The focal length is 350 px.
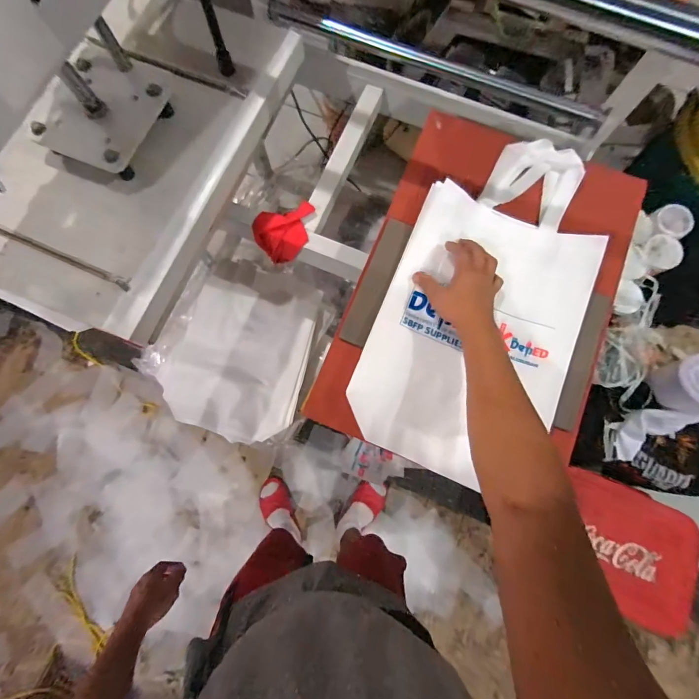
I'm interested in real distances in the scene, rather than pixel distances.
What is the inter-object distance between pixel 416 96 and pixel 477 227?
455mm

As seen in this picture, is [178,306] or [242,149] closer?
[242,149]

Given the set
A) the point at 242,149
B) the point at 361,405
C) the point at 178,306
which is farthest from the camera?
the point at 178,306

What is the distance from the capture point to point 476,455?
1.351 ft

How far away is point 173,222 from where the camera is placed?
1.771 feet

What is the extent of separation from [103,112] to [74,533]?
60.02 inches

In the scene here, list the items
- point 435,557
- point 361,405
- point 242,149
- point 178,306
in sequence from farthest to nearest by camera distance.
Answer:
point 435,557, point 178,306, point 242,149, point 361,405

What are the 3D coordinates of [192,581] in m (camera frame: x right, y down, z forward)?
(-0.598, 0.883, 1.312)

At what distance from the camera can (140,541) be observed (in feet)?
4.461

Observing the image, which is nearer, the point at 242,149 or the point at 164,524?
the point at 242,149

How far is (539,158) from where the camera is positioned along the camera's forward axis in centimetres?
61.8

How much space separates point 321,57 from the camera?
1.146 m

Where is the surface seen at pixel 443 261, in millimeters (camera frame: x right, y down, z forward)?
(156, -146, 575)

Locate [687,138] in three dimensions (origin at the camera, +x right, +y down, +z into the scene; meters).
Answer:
(0.992, -0.619, 1.014)

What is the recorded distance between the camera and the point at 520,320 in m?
0.549

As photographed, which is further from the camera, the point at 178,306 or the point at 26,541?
the point at 26,541

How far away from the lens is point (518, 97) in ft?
2.970

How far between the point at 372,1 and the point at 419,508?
6.119ft

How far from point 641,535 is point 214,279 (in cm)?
137.4

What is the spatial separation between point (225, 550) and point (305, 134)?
1.594 m

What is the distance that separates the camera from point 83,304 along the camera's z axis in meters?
0.527

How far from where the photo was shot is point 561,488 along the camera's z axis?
1.140ft

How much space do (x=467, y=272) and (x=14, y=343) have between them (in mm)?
1835
